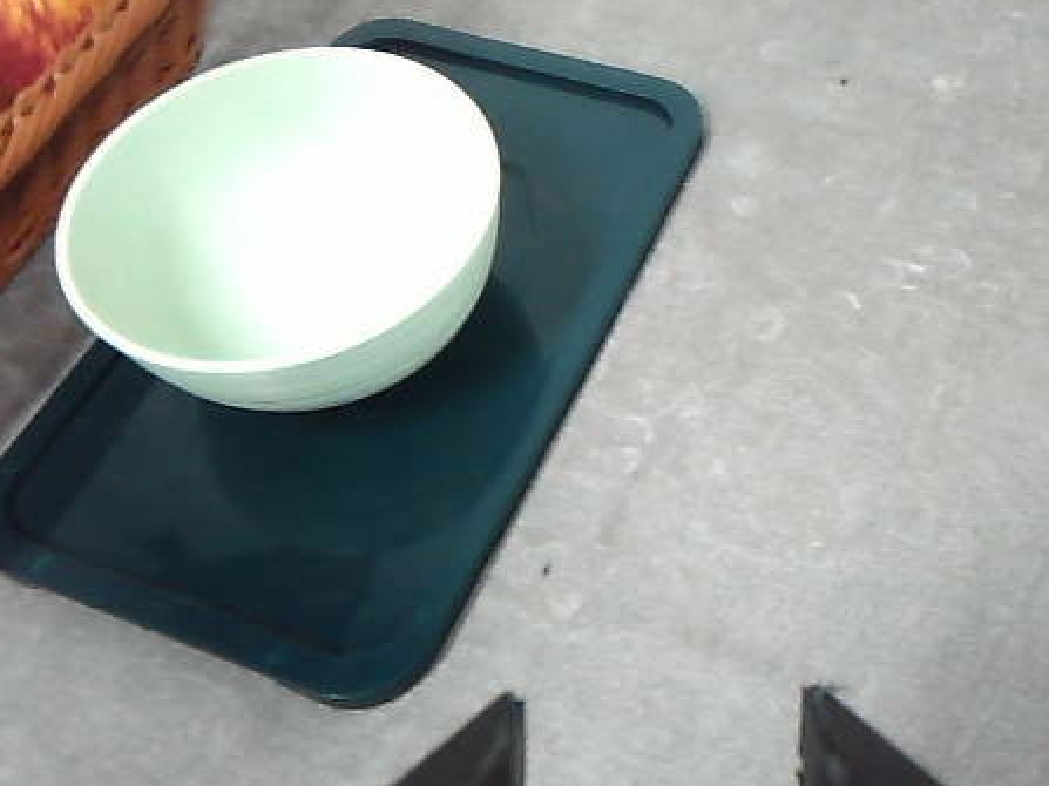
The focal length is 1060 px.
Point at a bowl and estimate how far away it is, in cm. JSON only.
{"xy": [275, 238], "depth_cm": 35.9}
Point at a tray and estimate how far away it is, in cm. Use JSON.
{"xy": [313, 545], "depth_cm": 33.0}
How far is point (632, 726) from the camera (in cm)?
30.1
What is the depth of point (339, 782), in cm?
29.7
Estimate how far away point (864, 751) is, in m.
0.107
